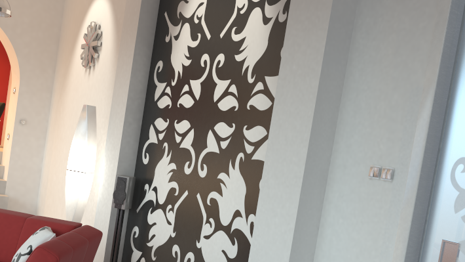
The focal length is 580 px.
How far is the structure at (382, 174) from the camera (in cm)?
325.4
